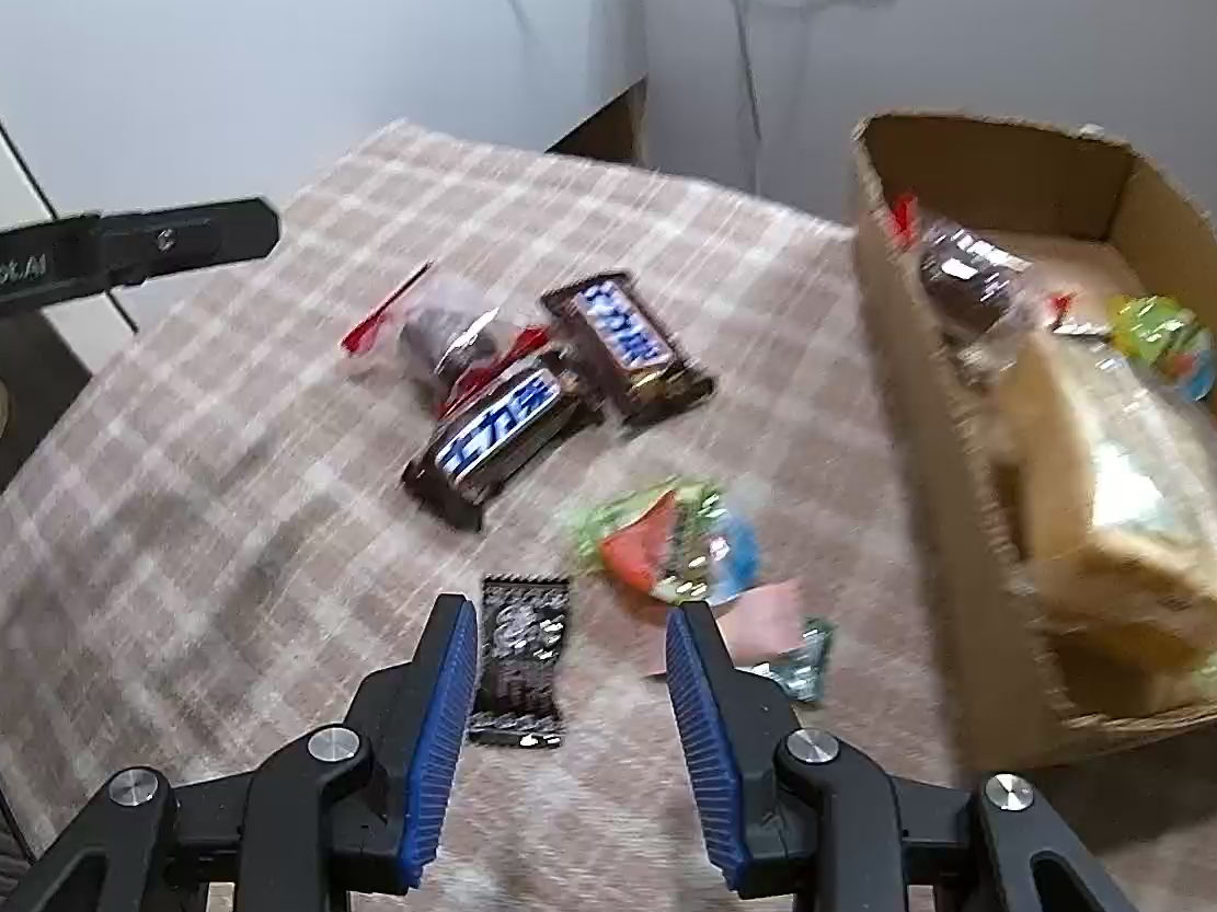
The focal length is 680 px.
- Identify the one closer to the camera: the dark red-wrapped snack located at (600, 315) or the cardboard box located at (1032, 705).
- The cardboard box
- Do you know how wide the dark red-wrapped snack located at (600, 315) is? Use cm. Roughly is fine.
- 3cm
